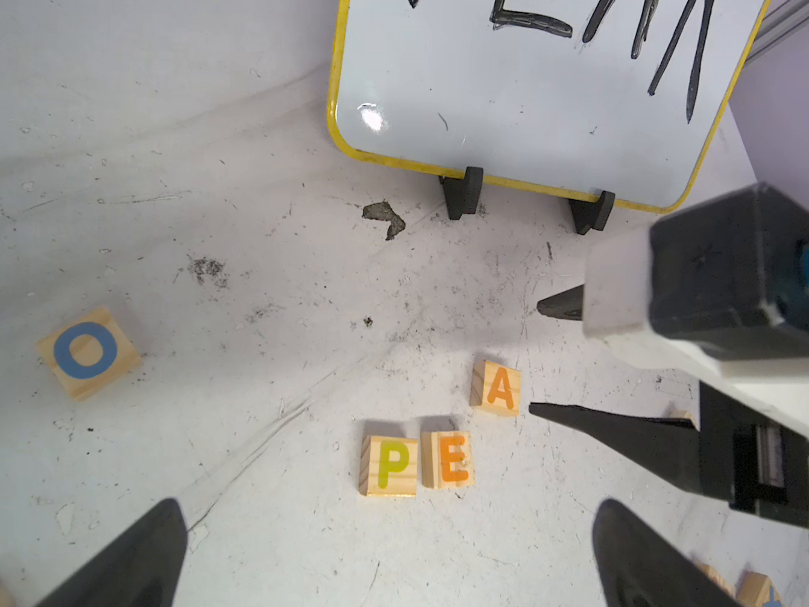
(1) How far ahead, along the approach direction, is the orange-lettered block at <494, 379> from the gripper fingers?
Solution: Roughly 15.8 centimeters ahead of the tips.
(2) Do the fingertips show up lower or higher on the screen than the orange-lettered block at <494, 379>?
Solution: In the image, the fingertips appear lower than the orange-lettered block at <494, 379>.
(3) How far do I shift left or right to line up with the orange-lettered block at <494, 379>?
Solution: Estimate: 6.8 centimeters right.
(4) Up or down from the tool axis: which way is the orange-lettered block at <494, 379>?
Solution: Move the gripper down.
